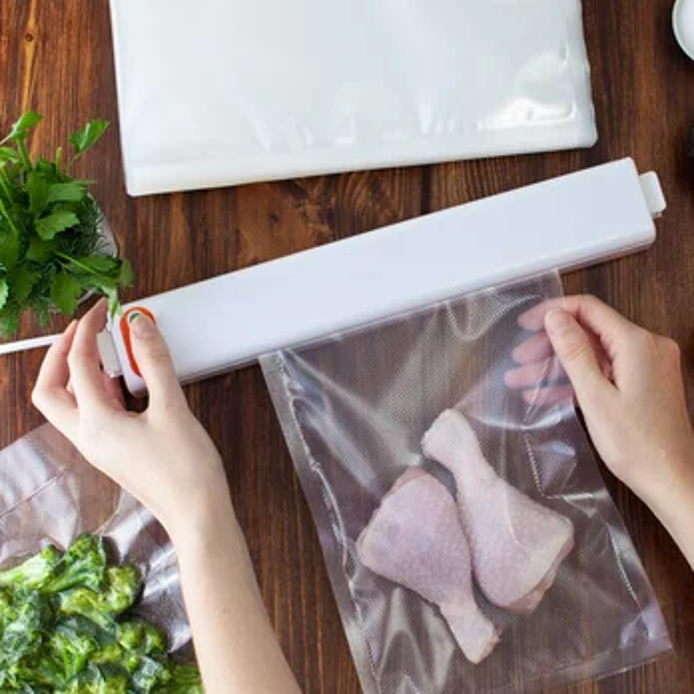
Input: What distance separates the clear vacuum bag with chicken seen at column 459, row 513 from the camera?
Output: 1073 mm
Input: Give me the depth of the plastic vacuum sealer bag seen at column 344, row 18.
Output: 1087 mm
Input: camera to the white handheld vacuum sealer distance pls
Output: 1066 mm
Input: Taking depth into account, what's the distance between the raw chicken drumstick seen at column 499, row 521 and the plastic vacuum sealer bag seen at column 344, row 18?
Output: 344 mm
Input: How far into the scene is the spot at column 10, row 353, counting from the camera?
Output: 1090 mm
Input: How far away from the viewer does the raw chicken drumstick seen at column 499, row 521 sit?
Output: 1071 mm
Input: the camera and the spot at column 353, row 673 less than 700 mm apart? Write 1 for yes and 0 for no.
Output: 0
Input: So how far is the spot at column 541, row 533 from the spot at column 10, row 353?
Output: 367 mm
